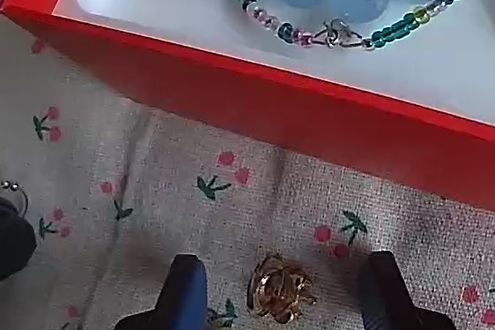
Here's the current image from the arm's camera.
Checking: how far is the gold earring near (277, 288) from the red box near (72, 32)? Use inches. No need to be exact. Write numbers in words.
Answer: Three inches
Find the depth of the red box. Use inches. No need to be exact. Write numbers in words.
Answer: Four inches
